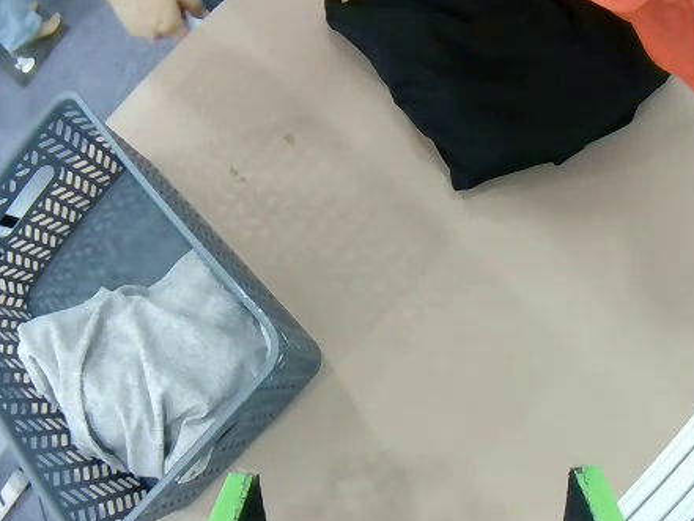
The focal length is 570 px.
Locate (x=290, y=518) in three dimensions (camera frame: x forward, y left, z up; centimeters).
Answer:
(43.2, 5.0, -21.0)

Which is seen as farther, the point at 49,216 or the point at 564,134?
the point at 49,216

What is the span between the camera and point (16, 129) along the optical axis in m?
1.841

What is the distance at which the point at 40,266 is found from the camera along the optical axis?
531mm

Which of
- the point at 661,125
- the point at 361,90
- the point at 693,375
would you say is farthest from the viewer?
the point at 361,90

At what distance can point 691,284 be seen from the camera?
393 millimetres

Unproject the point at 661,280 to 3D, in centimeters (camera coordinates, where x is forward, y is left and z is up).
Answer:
(40.0, -24.7, -1.3)

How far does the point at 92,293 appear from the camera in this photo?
0.519 meters

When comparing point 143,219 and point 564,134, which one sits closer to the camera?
point 564,134

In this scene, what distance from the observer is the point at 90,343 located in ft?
1.224

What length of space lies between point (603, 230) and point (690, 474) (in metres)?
0.292

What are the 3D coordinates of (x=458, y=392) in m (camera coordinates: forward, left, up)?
(0.422, -0.085, -0.101)

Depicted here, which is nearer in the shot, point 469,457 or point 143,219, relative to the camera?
point 469,457

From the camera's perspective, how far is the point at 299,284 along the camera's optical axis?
18.58 inches

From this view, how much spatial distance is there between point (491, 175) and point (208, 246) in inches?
8.56

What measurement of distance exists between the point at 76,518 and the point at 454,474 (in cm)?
29.1

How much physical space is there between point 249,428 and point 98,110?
1.652 m

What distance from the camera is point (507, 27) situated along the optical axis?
1.338 feet

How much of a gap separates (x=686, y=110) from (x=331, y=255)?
336 millimetres

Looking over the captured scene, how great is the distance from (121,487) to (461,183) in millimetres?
377

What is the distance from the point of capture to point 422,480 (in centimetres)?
41.4

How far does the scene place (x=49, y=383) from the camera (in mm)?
370

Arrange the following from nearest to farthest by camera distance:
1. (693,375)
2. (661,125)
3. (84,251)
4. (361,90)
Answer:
(693,375), (661,125), (361,90), (84,251)
